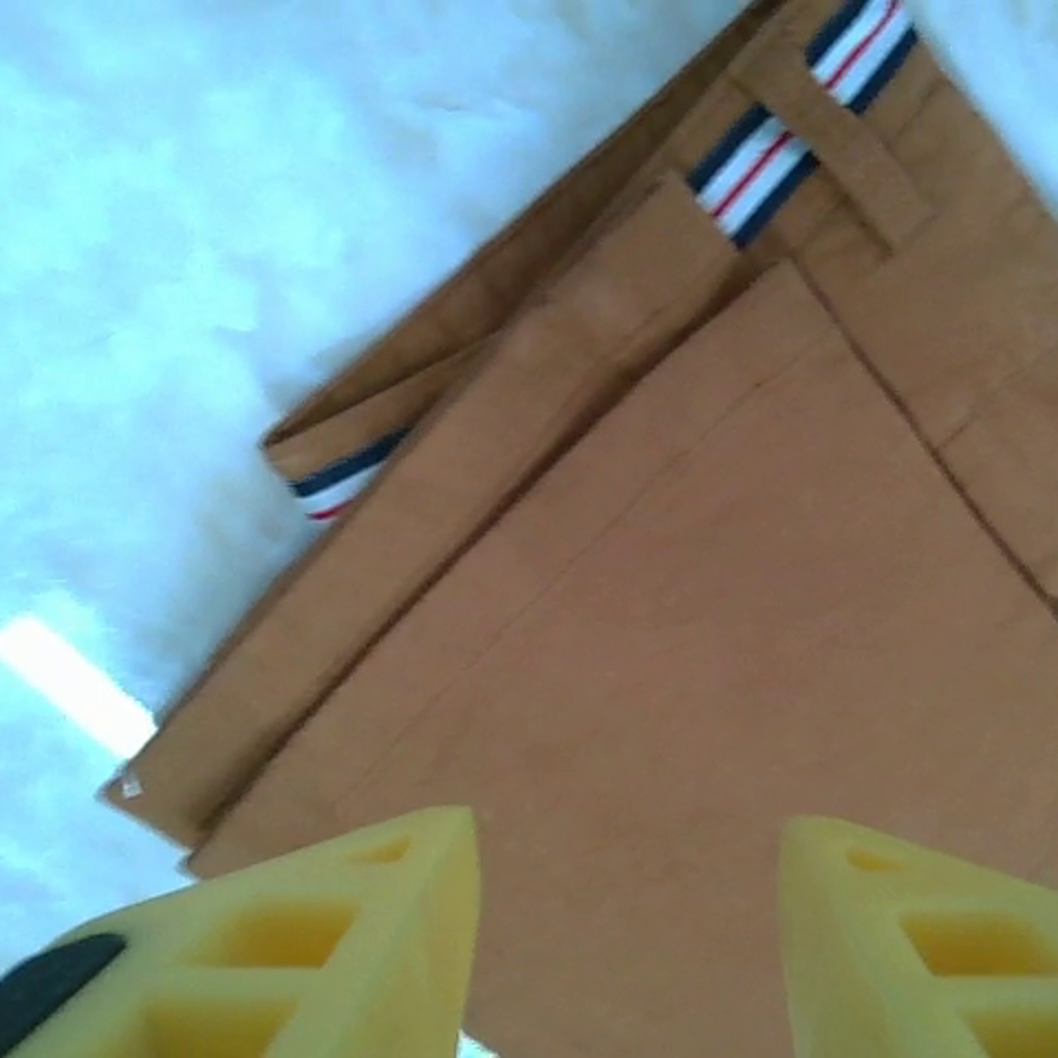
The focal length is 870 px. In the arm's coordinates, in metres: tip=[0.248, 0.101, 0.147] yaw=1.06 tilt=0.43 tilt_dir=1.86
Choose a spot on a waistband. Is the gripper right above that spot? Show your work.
Waistband: pixel (794, 155)
Where the gripper would land: (485, 617)
Error right in the image ~ 0.066 m
Error up in the image ~ 0.101 m
Image right, in the arm's axes = (cos(yaw), sin(yaw)) = (cos(1.06), sin(1.06)) = (0.489, 0.872)
Image up, in the arm's axes = (-sin(yaw), cos(yaw)) = (-0.872, 0.489)
Move = error right * image right + error up * image up = 0.066 * (0.489, 0.872) + 0.101 * (-0.872, 0.489) = (-0.056, 0.107) m
New position = tip + move = (0.248, 0.101) + (-0.056, 0.107) = (0.192, 0.208) m
Distance to move = sqrt((-0.056)**2 + 0.107**2) = 0.121 m
Lined up (within 0.02 m)? 0.121 >= 0.02, so no
